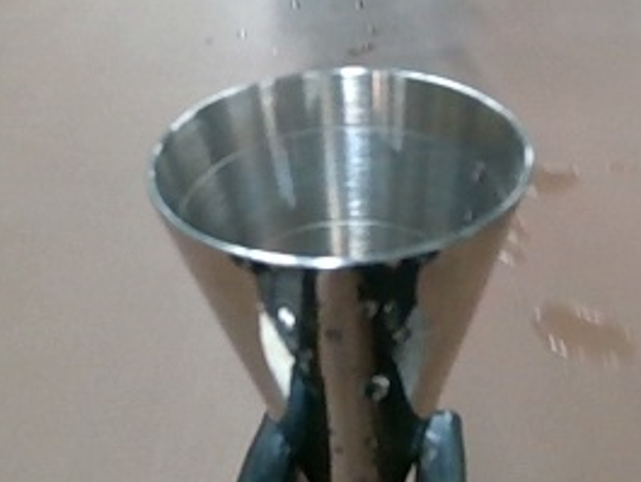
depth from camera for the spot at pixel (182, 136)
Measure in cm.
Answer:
12.4 centimetres
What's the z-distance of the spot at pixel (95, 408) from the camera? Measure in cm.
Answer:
45.3 centimetres
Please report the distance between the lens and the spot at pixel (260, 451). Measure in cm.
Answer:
15.2 centimetres
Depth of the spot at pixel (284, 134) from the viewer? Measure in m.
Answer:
0.137 metres
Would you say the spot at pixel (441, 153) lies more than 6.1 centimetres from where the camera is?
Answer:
Yes
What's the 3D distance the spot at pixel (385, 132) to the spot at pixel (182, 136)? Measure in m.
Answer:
0.031 metres
